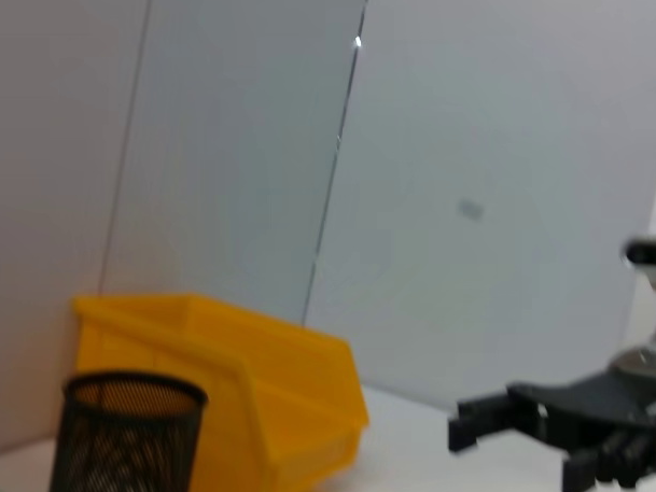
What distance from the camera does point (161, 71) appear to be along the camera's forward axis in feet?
1.890

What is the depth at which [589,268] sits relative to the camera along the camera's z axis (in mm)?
799

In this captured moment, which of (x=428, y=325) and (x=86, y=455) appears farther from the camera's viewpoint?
(x=428, y=325)

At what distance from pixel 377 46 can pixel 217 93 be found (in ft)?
1.076

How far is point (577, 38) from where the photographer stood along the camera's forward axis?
2.645 feet

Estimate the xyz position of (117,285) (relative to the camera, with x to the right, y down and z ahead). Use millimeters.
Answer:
(-186, 35, 580)

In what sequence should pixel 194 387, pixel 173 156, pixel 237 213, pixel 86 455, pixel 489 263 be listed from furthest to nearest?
1. pixel 489 263
2. pixel 237 213
3. pixel 173 156
4. pixel 194 387
5. pixel 86 455

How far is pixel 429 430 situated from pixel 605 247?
0.993 ft

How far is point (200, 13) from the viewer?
1.993 ft

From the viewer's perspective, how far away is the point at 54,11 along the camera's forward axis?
0.468 m

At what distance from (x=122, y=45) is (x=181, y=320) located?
0.841 feet

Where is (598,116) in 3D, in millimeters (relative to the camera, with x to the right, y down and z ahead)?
(323, -155, 797)

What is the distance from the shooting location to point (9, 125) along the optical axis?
45.4 centimetres

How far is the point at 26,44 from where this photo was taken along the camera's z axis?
0.454 m

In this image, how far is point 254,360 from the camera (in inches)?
23.53

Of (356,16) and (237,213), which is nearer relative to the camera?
(237,213)

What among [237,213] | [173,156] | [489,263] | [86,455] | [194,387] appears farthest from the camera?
[489,263]

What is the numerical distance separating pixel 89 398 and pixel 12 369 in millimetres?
131

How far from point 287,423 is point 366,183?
1.382 feet

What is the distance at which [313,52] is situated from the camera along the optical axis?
0.805 metres

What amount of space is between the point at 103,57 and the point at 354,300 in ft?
1.646

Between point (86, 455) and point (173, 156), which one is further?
point (173, 156)

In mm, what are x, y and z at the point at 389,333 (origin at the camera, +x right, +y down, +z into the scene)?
(84, 119, 893)
